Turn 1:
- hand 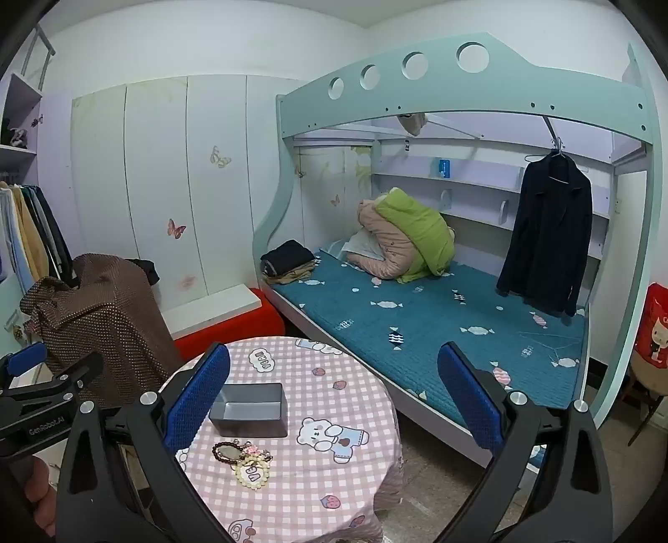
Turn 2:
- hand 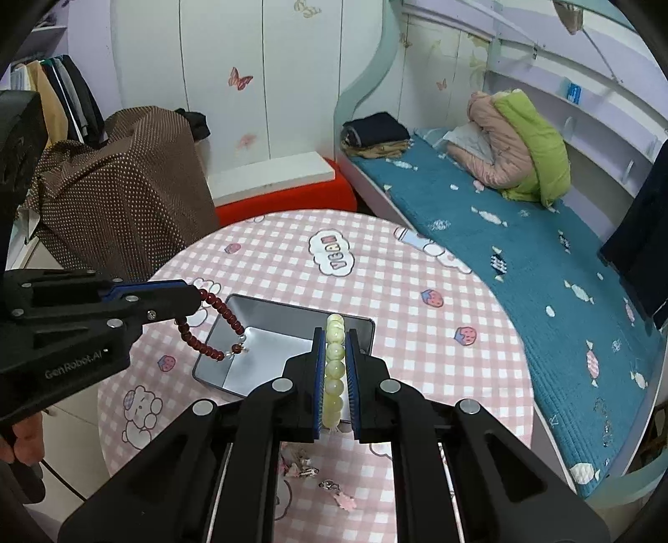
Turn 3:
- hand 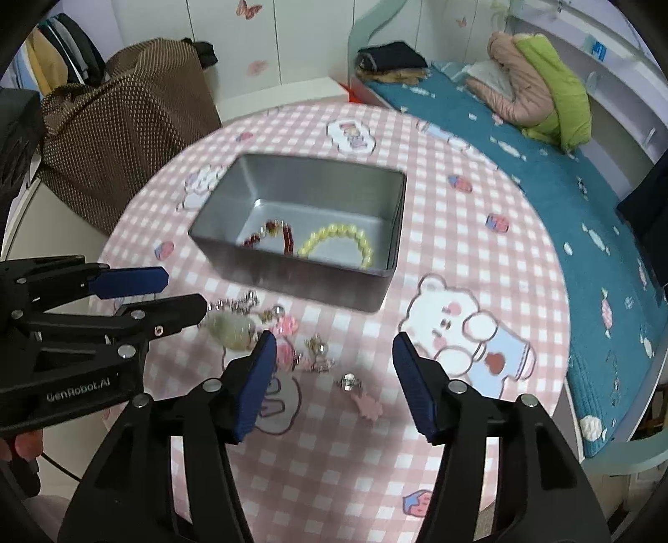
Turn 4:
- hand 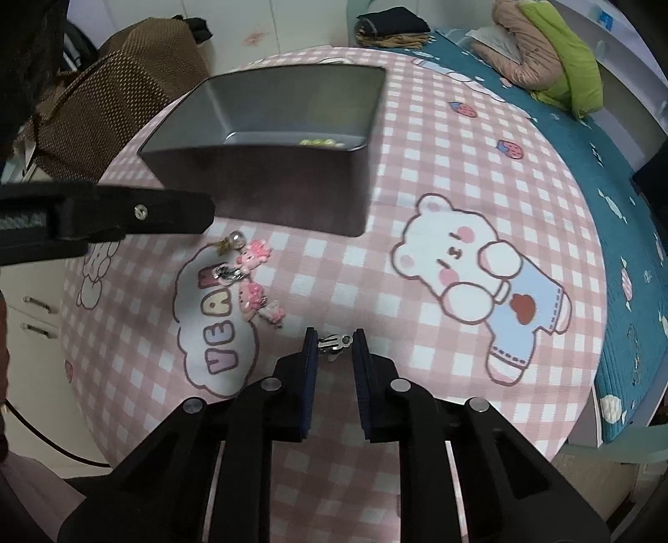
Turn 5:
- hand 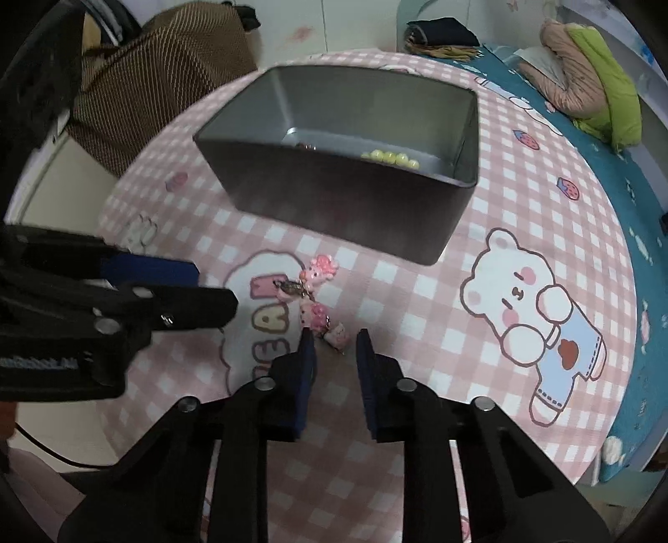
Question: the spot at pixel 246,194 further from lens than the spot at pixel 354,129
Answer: no

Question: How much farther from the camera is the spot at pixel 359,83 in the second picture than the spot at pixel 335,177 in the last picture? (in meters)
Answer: 1.02 metres

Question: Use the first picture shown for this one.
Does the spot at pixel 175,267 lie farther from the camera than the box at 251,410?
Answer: yes

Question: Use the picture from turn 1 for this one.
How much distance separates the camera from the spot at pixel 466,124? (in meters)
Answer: approximately 1.38 metres

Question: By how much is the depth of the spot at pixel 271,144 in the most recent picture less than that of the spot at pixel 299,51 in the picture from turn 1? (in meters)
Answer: 1.27 metres

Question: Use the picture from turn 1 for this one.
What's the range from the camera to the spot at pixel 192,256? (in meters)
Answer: approximately 1.46 metres

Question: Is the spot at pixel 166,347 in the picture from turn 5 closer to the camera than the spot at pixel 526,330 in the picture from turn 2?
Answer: yes

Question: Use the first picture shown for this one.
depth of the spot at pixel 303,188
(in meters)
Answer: approximately 1.80 metres

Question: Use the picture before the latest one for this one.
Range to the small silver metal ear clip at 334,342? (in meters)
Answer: approximately 0.13 metres

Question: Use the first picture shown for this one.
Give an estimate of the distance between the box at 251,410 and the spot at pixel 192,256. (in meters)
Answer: approximately 1.28 metres

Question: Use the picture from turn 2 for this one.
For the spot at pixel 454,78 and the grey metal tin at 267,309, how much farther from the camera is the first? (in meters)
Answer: approximately 0.96 metres

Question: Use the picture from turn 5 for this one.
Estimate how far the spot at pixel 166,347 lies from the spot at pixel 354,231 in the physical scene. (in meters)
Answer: approximately 0.14 metres

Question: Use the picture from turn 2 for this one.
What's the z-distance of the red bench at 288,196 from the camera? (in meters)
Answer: approximately 1.14 metres

